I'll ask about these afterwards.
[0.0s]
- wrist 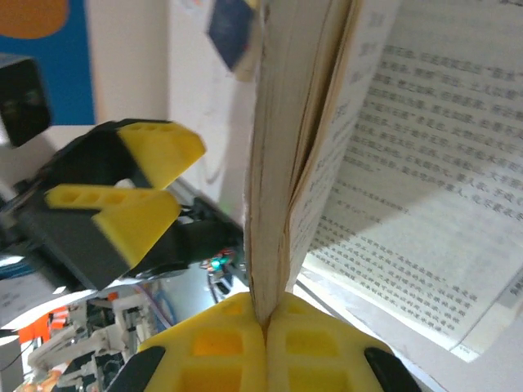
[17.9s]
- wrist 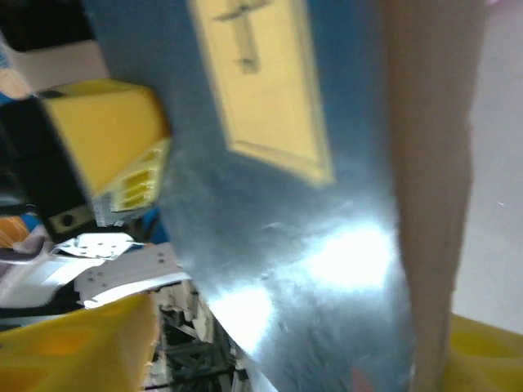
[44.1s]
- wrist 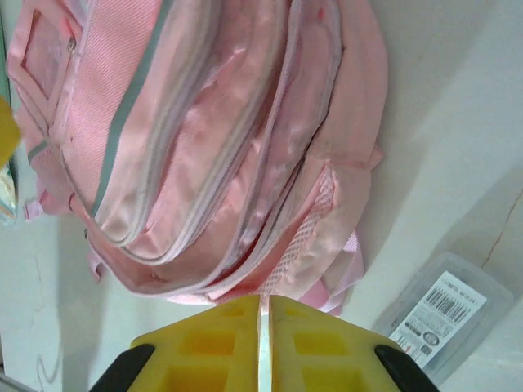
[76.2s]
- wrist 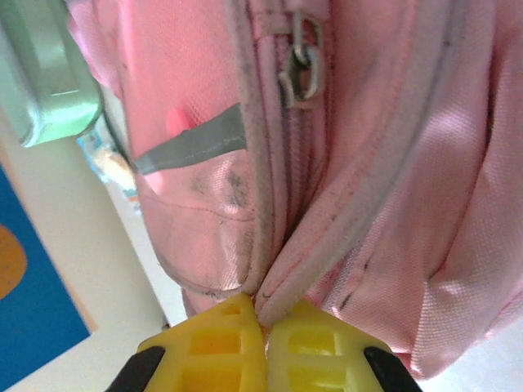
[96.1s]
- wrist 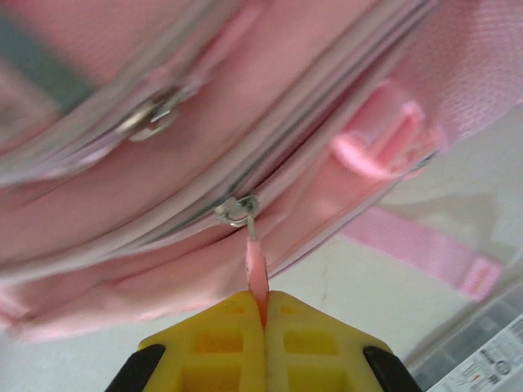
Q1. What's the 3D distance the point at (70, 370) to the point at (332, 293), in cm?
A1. 17.3

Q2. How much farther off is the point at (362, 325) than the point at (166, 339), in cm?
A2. 13.0

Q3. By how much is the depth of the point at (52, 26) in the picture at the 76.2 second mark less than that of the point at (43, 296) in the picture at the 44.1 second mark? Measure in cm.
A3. 10.5

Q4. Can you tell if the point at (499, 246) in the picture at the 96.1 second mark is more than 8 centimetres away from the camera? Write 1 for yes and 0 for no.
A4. 1

